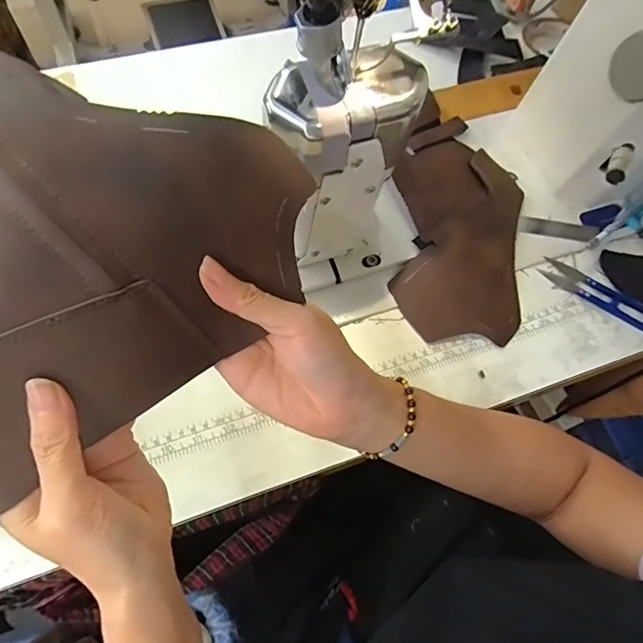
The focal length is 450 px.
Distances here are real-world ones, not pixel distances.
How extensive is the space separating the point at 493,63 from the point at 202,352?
55.3 cm

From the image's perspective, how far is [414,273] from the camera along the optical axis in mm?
425

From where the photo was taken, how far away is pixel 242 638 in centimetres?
43.8

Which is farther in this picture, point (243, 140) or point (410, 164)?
point (410, 164)

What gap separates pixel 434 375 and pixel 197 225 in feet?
0.83

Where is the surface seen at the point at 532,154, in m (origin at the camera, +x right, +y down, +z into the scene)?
(0.227, -0.178, 0.496)

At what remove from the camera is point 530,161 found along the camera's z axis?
0.50 m

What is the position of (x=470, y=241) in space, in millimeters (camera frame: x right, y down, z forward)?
(140, -75, 429)

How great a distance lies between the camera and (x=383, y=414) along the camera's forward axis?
263 millimetres

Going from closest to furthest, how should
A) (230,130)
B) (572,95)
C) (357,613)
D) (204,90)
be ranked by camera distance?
(230,130)
(357,613)
(572,95)
(204,90)

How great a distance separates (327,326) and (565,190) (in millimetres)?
363

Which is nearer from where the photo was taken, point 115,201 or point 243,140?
point 115,201

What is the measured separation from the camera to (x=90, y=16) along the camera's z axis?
1654 millimetres

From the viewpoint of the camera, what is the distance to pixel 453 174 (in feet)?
1.50

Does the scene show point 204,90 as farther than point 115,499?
Yes

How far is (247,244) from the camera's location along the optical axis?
0.779 feet

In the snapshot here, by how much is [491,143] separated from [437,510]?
15.74 inches

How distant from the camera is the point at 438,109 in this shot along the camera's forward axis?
1.622 feet

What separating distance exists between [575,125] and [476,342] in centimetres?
23.0

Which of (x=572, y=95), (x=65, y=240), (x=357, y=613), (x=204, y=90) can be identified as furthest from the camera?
(x=204, y=90)

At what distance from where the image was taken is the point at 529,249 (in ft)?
1.49

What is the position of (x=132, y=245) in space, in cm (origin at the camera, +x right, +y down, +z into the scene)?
(-8.8, -3.5, 21.1)

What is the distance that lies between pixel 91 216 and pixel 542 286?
1.309ft
